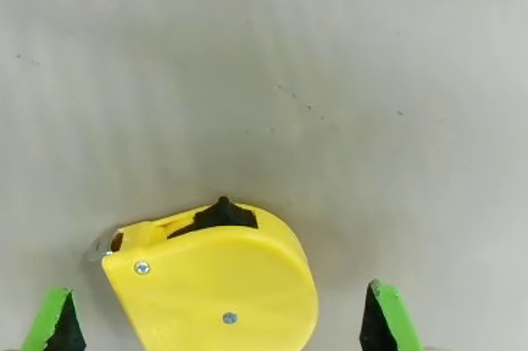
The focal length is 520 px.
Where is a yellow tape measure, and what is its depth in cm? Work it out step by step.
Position in the image: (213, 299)
Edge pixels: (129, 322), (308, 262)
Span in pixels = √((308 − 129)² + (322 − 262)²) = 189 px
True span ≈ 5.6 cm
Depth = focal length × true span ÷ span in pixels = 520 × 5.6 ÷ 189 = 15.4 cm
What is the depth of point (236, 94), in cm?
14.9
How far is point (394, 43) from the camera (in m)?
0.145
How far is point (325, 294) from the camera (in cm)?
17.4
